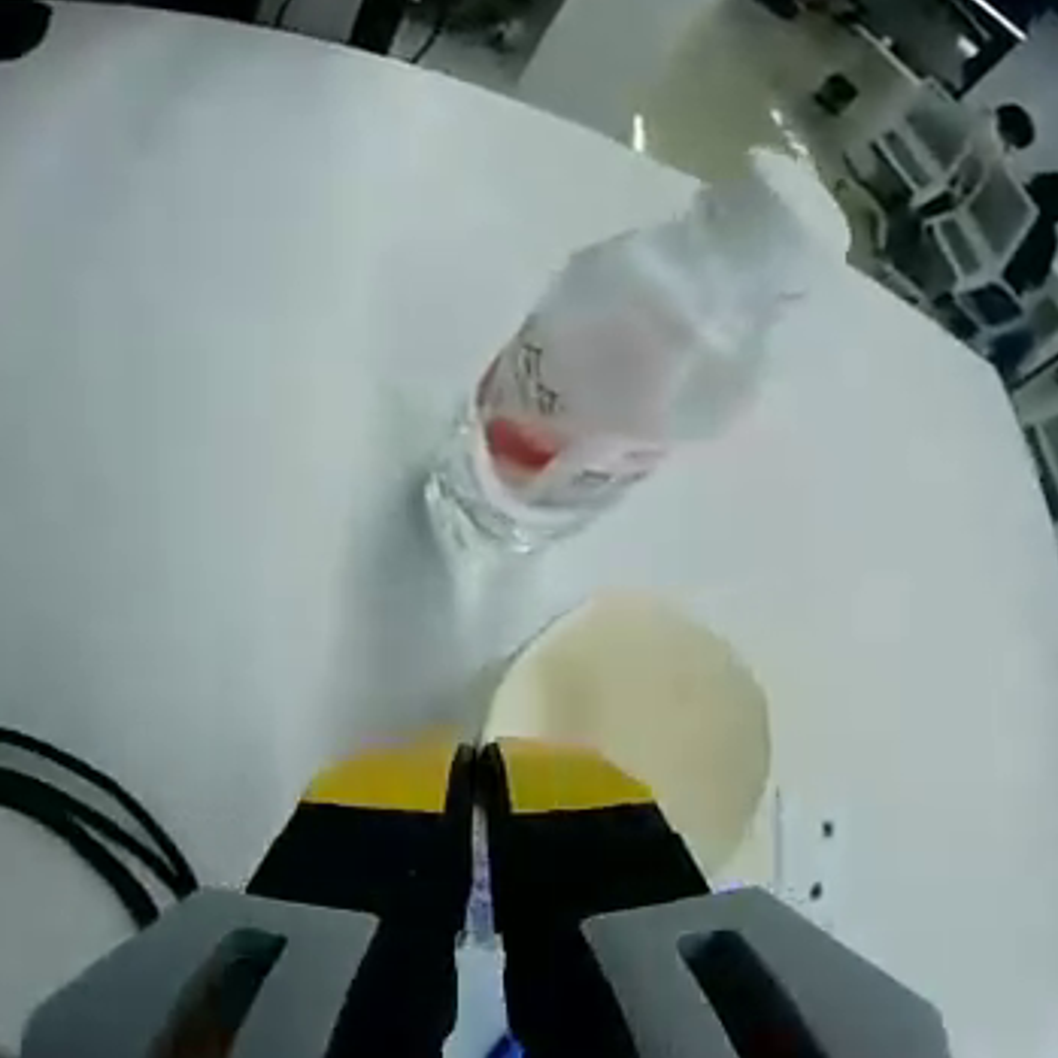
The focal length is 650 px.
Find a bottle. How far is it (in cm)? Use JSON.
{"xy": [635, 356], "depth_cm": 14.7}
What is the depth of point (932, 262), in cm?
209.5
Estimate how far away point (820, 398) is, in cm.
39.4
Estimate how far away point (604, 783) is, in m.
0.086
